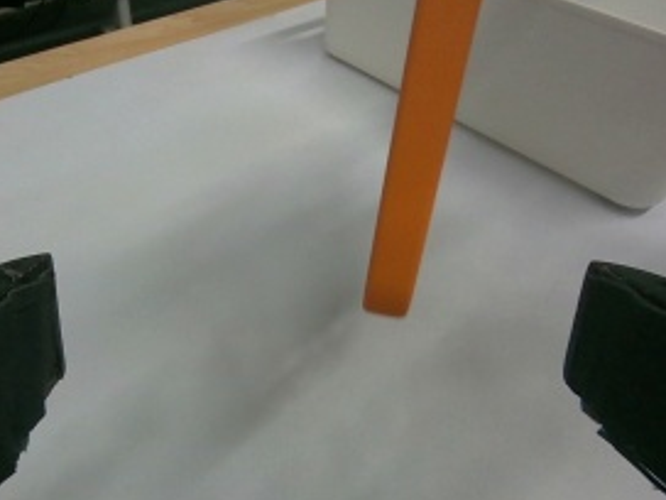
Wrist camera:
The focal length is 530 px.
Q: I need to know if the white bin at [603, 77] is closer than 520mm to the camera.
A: yes
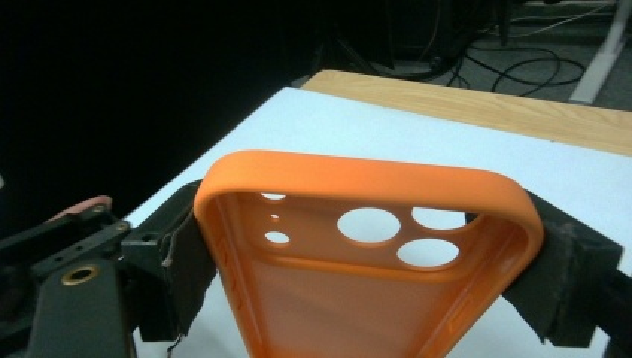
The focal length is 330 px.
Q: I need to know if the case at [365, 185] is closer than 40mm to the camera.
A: no
